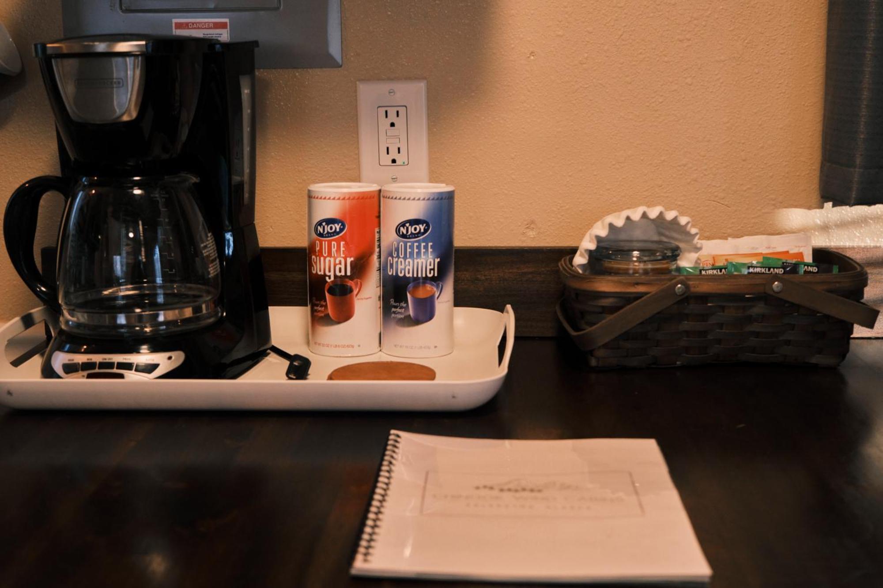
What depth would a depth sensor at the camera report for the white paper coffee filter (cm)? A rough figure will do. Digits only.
116
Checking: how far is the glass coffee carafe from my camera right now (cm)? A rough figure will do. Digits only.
106
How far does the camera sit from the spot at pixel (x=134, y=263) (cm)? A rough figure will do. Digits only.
106
